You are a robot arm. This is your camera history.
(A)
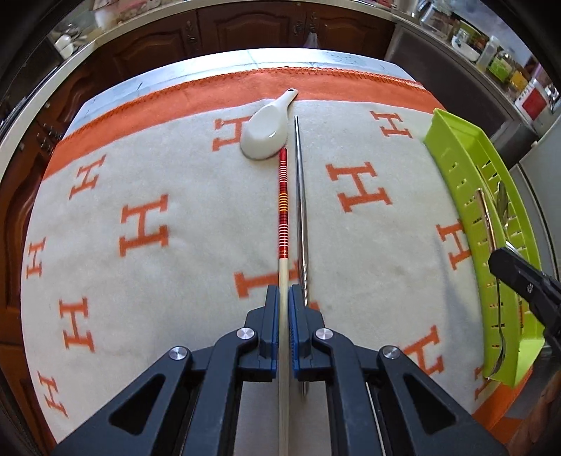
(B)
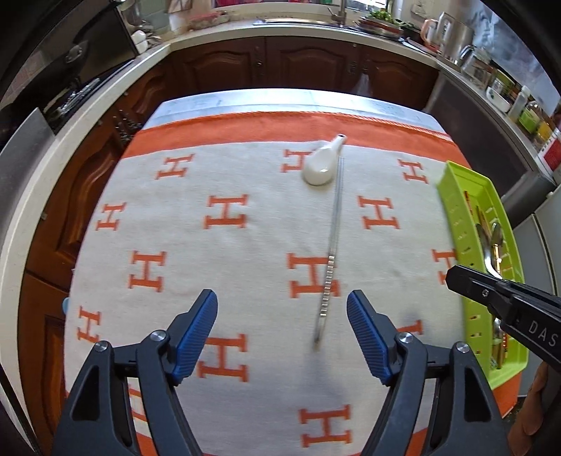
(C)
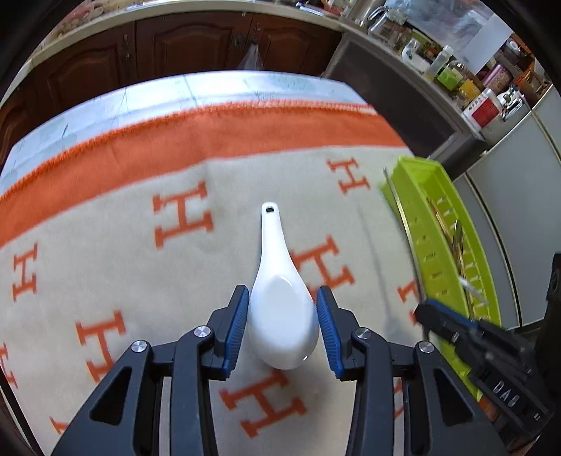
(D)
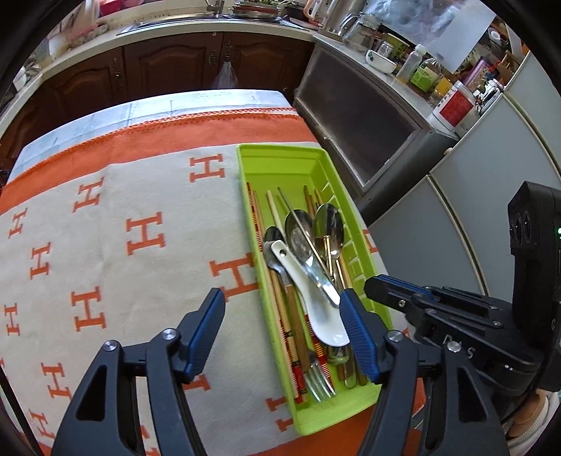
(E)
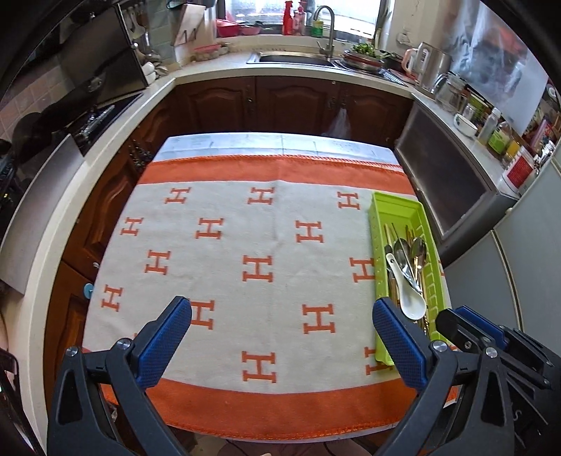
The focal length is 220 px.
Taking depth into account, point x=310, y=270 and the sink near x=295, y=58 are 1168 millimetres apart.
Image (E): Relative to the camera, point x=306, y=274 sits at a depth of 329 millimetres.
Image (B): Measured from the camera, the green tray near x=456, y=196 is 208 millimetres away.
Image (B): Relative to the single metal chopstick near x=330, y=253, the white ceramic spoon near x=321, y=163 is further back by 36 millimetres.
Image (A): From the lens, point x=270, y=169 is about 163 millimetres away.
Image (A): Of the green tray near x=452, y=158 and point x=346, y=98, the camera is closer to the green tray near x=452, y=158.
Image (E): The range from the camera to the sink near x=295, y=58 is 875 millimetres.
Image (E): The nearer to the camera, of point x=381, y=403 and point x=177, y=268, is point x=381, y=403.
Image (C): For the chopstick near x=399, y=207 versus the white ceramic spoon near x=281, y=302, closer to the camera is the white ceramic spoon.
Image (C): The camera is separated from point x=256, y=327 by 109 millimetres.
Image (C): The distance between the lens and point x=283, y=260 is 128 millimetres.
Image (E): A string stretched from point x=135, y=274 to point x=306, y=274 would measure 290 millimetres.
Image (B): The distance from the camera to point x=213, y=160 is 268 millimetres.
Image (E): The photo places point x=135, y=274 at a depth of 309 millimetres.
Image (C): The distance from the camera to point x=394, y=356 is 64 millimetres.
